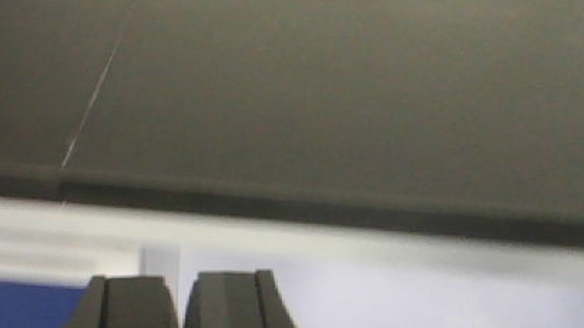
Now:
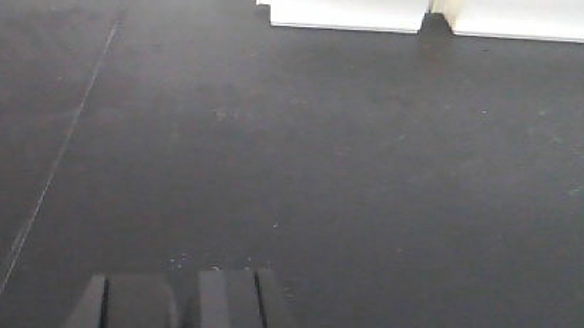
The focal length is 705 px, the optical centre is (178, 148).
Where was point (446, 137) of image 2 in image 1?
out of view
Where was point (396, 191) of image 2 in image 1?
[353, 12]
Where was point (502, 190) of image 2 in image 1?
[421, 13]
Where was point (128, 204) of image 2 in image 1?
[185, 14]
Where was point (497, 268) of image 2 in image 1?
[409, 42]
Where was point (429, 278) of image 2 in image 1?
[367, 44]
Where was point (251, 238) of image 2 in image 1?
[261, 29]
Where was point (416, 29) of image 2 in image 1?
out of view
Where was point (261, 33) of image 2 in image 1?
out of view
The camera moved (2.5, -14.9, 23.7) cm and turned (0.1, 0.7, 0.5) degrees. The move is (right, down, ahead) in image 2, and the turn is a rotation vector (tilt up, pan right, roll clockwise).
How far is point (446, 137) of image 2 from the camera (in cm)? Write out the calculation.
In image 1: out of view, so can't triangulate
Depth: about 45.9 cm
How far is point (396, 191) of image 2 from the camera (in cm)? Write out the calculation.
In image 1: (353, 12)
Lens distortion: small
Without the rotation = (353, 12) rotated by (-0.1, -0.7, -0.5) degrees = (343, 12)
Parallax in y = 12 - 191 = -179 px
Pixels from centre = 12 - 148 = -136 px
Depth = (focal length * move down - pixels from centre * move ahead) / parallax = (705 * (-14.9) - (-136) * 23.7) / (-179) = (-10504.5 - (-3223.2)) / (-179) = -7281.3 / (-179) = 40.7 cm
